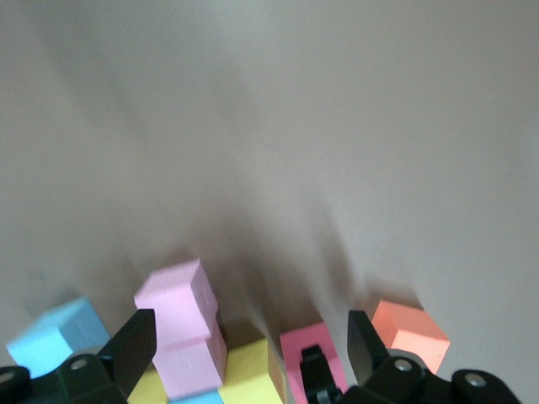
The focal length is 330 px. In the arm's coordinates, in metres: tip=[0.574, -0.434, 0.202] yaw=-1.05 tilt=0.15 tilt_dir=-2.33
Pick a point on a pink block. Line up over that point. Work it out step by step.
Pink block: at (178, 292)
Where the gripper would land: (254, 218)
Offset right in the image: about -0.077 m
Offset up in the image: about -0.060 m
Image right, in the arm's axes = (cos(yaw), sin(yaw)) = (cos(-1.05), sin(-1.05)) = (0.498, -0.867)
Image up, in the arm's axes = (-sin(yaw), cos(yaw)) = (0.867, 0.498)
Move = offset right * image right + offset up * image up = -0.077 * (0.498, -0.867) + (-0.060) * (0.867, 0.498) = (-0.090, 0.037) m
Goal = tip + move = (0.574, -0.434) + (-0.090, 0.037) = (0.484, -0.397) m
Length of the move = sqrt((-0.090)^2 + 0.037^2) = 0.097 m
Lined up before moving (within 0.02 m)? 0.097 >= 0.02, so no
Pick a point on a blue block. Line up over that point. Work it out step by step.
Blue block: at (72, 327)
Where the gripper would land: (254, 218)
Offset right in the image: about -0.200 m
Offset up in the image: about -0.107 m
Image right, in the arm's axes = (cos(yaw), sin(yaw)) = (cos(-1.05), sin(-1.05)) = (0.498, -0.867)
Image up, in the arm's axes = (-sin(yaw), cos(yaw)) = (0.867, 0.498)
Move = offset right * image right + offset up * image up = -0.200 * (0.498, -0.867) + (-0.107) * (0.867, 0.498) = (-0.192, 0.120) m
Goal = tip + move = (0.574, -0.434) + (-0.192, 0.120) = (0.382, -0.314) m
Length of the move = sqrt((-0.192)^2 + 0.120^2) = 0.226 m
Lined up before moving (within 0.02 m)? 0.226 >= 0.02, so no
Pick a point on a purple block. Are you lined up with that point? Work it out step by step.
Purple block: at (191, 366)
Where the gripper would land: (254, 218)
Offset right in the image: about -0.071 m
Offset up in the image: about -0.146 m
Image right, in the arm's axes = (cos(yaw), sin(yaw)) = (cos(-1.05), sin(-1.05)) = (0.498, -0.867)
Image up, in the arm's axes = (-sin(yaw), cos(yaw)) = (0.867, 0.498)
Move = offset right * image right + offset up * image up = -0.071 * (0.498, -0.867) + (-0.146) * (0.867, 0.498) = (-0.162, -0.011) m
Goal = tip + move = (0.574, -0.434) + (-0.162, -0.011) = (0.412, -0.445) m
Length of the move = sqrt((-0.162)^2 + (-0.011)^2) = 0.162 m
Lined up (within 0.02 m)? 0.162 >= 0.02, so no
